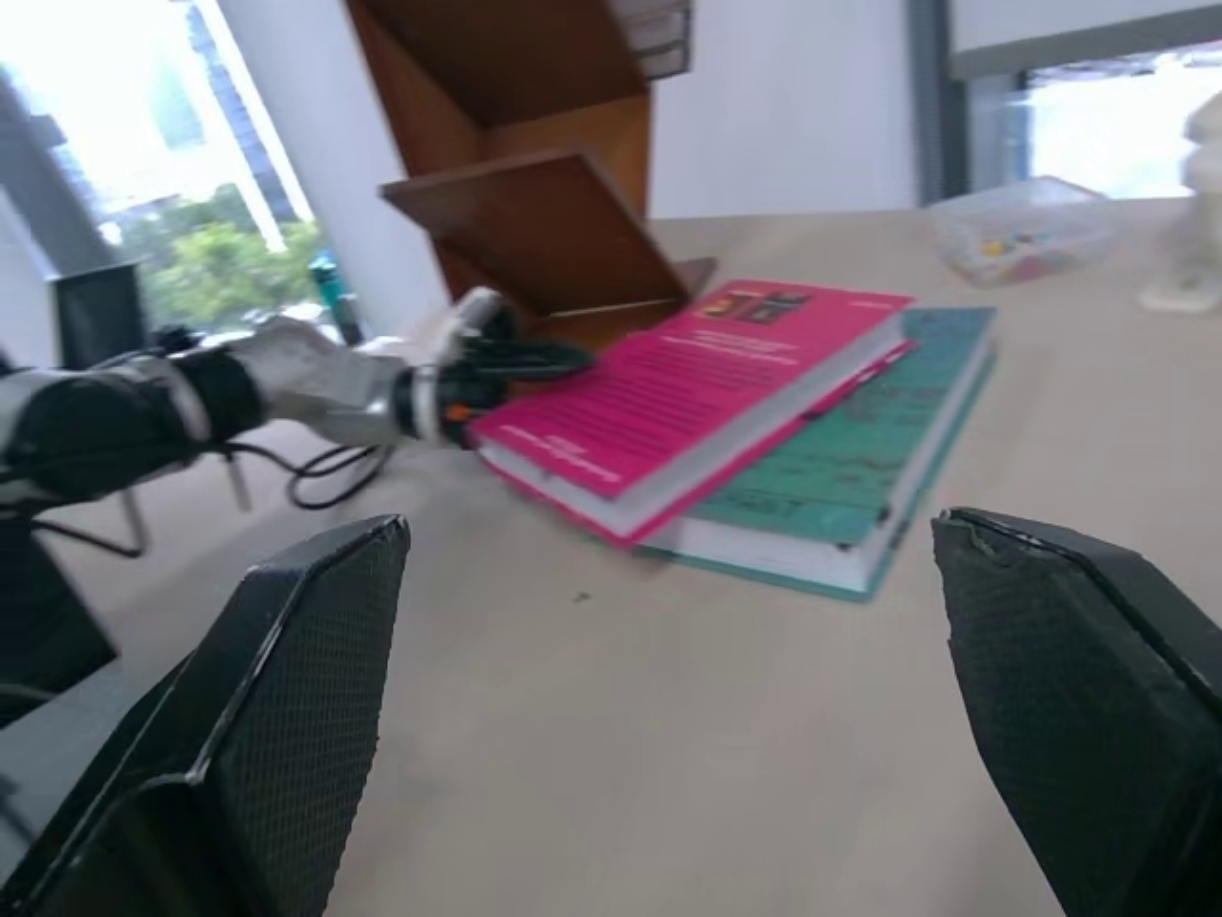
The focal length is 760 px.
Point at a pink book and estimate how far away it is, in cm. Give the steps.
Pixel: (694, 396)
Edge pixels: (533, 494), (893, 296)
Size in the image = sqrt((893 - 533)**2 + (494 - 296)**2) = 411 px
Actual size ~ 24.2 cm
Depth = focal length * actual size / size in the image = 760 * 24.2 / 411 = 44.7 cm
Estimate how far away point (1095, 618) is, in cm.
7.0
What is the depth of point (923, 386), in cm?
40.8
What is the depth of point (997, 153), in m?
0.912
